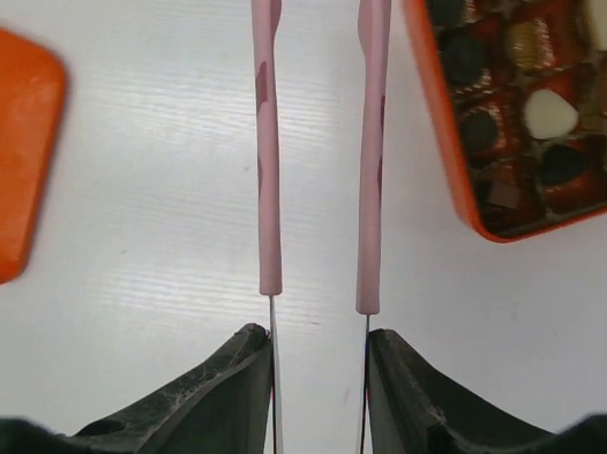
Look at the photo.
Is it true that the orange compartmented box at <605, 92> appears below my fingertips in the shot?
No.
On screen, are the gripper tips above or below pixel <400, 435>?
In the image, the gripper tips are above pixel <400, 435>.
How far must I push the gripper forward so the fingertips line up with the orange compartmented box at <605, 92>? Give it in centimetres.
The axial distance from the jaws to the orange compartmented box at <605, 92> is 19.3 centimetres.
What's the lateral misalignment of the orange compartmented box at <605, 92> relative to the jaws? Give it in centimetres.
The lateral offset of the orange compartmented box at <605, 92> from the gripper fingertips is 17.1 centimetres right.
